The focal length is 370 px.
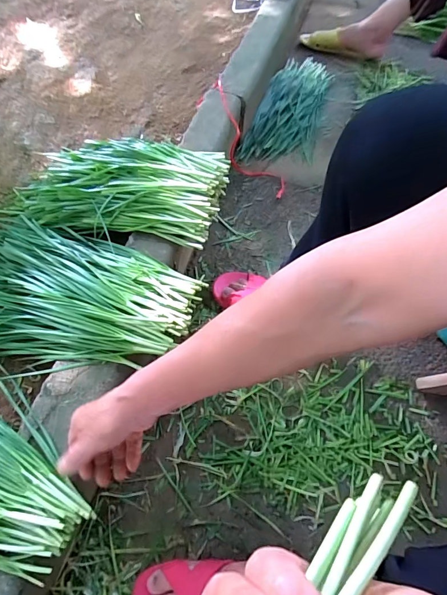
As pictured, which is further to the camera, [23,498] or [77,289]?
[77,289]

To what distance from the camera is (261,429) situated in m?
0.628

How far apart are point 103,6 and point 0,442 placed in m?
1.230

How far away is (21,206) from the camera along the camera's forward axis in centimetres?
67.6

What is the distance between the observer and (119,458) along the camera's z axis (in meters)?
0.416

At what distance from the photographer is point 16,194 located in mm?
689

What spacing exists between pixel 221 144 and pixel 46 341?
21.74 inches

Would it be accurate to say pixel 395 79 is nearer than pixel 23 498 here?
No

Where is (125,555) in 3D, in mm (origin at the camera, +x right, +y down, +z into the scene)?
(-145, 382, 526)

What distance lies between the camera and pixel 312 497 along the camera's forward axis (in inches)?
22.97

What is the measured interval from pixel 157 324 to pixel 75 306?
12.6cm

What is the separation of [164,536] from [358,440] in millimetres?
351

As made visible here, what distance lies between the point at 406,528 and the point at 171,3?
4.742 feet

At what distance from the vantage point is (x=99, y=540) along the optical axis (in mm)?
531

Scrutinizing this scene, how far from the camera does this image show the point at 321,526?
1.867ft

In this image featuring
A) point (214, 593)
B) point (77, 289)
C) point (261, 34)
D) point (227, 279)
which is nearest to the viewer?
point (214, 593)

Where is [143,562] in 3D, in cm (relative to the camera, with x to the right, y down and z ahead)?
(-11.8, 39.0, 52.4)

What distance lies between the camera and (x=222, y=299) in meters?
0.734

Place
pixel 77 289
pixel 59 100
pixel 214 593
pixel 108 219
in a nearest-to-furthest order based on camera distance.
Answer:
pixel 214 593 → pixel 77 289 → pixel 108 219 → pixel 59 100

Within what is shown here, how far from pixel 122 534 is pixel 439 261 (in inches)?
22.50

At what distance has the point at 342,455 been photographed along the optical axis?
2.038 ft

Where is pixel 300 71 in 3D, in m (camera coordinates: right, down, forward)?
(0.224, -0.668, 1.103)

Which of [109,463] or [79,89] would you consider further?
[79,89]
